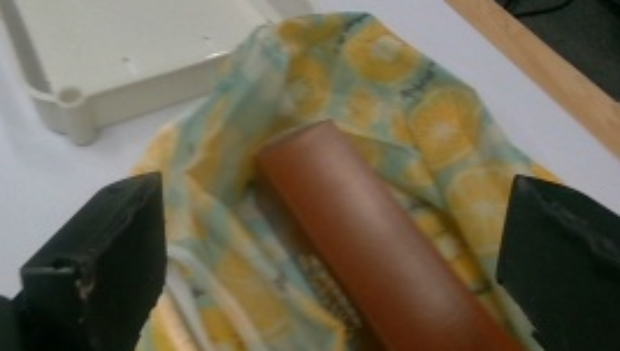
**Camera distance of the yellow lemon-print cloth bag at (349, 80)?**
Roughly 32.2 centimetres.

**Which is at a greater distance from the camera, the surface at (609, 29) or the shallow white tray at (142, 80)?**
The surface at (609, 29), I'd say.

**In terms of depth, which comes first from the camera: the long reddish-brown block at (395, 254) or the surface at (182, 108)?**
The closer one is the long reddish-brown block at (395, 254).

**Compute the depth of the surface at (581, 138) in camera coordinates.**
Close to 39.4 centimetres.

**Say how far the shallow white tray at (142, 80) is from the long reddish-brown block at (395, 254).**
Around 18.2 centimetres.

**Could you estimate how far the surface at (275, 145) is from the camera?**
It's 26.3 centimetres away.

